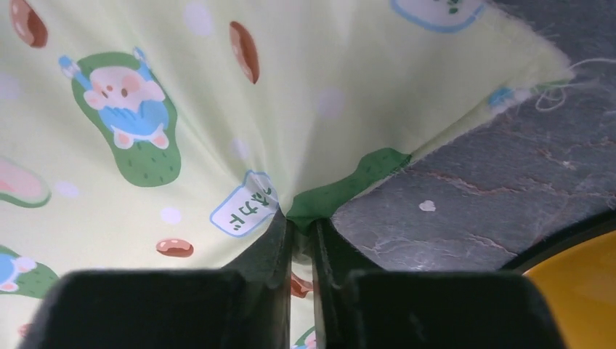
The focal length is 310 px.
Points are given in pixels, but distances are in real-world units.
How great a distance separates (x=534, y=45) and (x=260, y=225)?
0.129m

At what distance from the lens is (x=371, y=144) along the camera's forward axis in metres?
0.127

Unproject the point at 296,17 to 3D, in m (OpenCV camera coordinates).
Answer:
(-0.003, -0.053, 0.105)

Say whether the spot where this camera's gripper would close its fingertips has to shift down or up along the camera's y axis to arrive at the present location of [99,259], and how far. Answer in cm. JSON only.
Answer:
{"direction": "down", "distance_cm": 2.8}

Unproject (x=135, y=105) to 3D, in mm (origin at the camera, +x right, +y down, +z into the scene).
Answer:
(-68, -28, 123)

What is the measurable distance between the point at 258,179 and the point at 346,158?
0.130ft

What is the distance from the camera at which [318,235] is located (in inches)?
4.05

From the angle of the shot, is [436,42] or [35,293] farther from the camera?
[35,293]

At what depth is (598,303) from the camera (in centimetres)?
12.9

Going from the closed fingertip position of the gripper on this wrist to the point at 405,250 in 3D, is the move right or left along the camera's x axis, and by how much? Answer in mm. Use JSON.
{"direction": "right", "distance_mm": 52}

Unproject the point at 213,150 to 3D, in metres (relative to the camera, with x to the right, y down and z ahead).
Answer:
(-0.039, -0.010, 0.132)

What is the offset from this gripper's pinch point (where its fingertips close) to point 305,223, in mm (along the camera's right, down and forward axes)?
(2, 1, -29)

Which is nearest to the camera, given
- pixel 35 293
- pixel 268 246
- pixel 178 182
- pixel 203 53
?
pixel 268 246

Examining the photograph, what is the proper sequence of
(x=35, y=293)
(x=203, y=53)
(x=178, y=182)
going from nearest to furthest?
(x=203, y=53) < (x=178, y=182) < (x=35, y=293)

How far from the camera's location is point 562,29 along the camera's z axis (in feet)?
0.329

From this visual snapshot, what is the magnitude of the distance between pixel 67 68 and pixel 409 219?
0.155 meters

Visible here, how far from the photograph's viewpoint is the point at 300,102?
0.392 feet

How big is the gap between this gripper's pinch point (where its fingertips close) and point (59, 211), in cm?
11.9

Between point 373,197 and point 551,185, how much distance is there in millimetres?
72

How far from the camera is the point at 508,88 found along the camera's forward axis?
111 millimetres

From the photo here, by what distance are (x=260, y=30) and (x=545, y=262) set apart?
6.25 inches

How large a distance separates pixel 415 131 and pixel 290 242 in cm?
6.8

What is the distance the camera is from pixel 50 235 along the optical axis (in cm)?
15.9

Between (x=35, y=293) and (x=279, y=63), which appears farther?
(x=35, y=293)

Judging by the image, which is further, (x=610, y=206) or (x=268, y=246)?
(x=610, y=206)

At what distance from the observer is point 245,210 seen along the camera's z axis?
147 millimetres

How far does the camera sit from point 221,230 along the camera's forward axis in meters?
0.155
